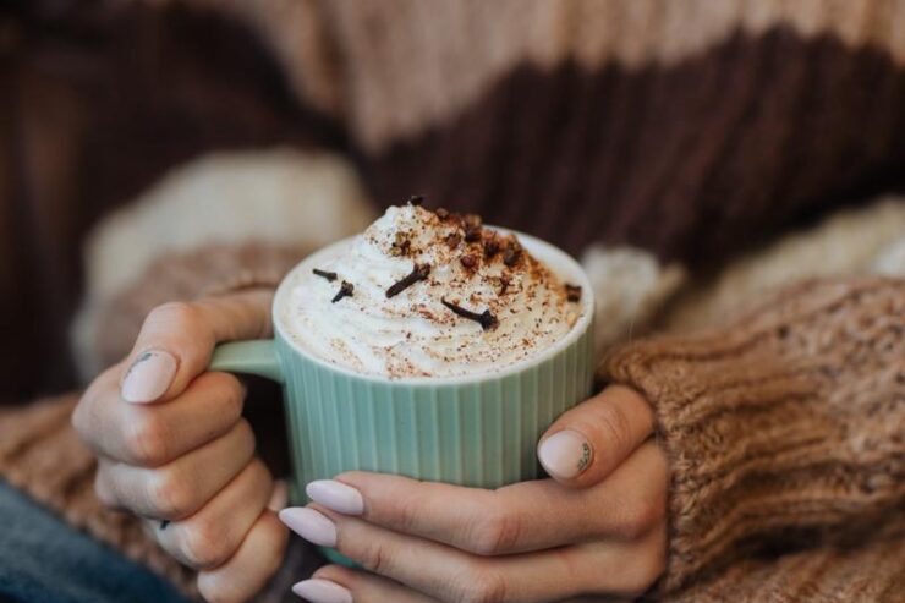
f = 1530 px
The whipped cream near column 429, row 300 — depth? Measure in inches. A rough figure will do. Roughly 17in
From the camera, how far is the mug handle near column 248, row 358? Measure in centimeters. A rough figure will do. Roughly 46cm
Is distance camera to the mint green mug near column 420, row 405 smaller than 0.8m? Yes
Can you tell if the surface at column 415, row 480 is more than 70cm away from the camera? No
